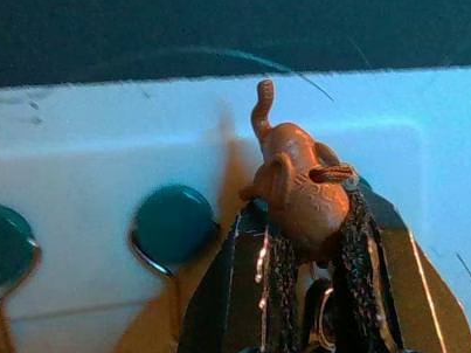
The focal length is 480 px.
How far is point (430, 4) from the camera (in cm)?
14.0
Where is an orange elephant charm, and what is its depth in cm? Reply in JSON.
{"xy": [302, 179], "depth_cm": 9.1}
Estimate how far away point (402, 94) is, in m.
0.14
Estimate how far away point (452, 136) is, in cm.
13.9
